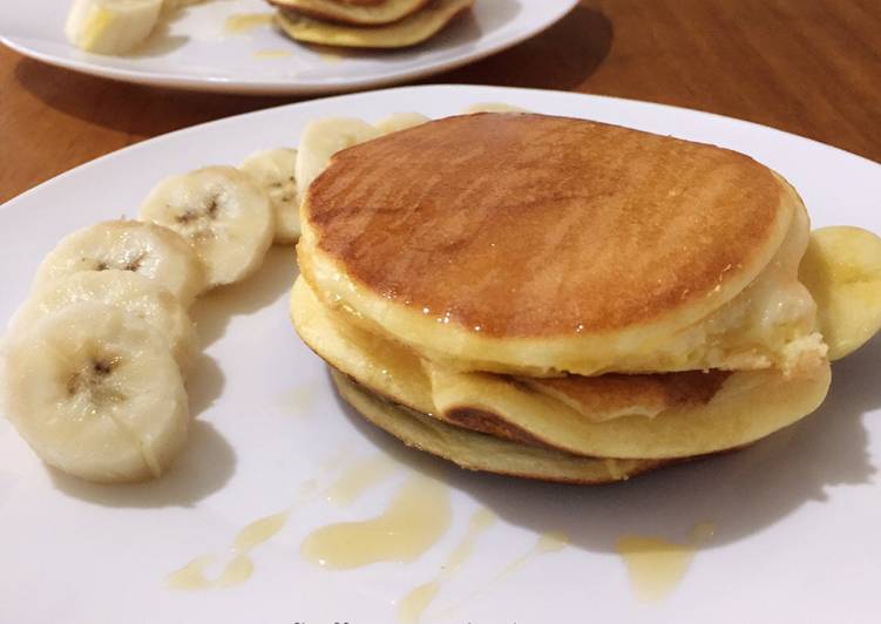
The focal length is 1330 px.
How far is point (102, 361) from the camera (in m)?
0.241
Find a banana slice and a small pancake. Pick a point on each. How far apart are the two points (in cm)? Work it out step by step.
Banana slice: pixel (122, 298), depth ≈ 26.3 cm
Small pancake: pixel (554, 418), depth ≈ 22.6 cm
Difference in the image plane ≈ 8.5 cm
Depth difference = 26.3 - 22.6 = 3.7 cm
Total distance = √(difference in the image plane² + depth difference²) = √(8.5² + 3.7²) = 9.3 cm
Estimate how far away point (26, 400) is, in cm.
23.3
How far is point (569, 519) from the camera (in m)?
0.232
